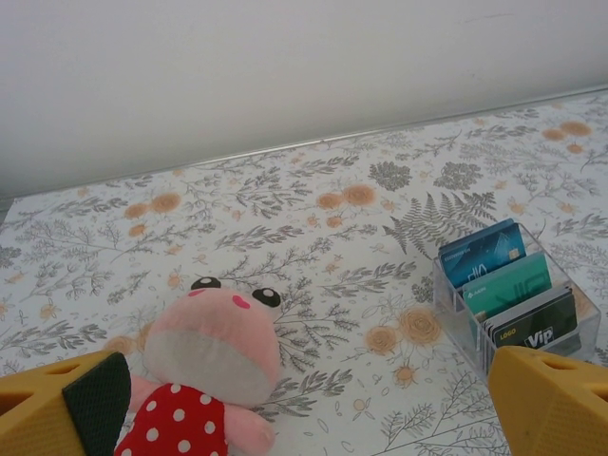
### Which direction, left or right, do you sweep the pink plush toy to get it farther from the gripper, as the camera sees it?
left

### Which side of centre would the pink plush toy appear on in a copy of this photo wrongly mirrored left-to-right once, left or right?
right

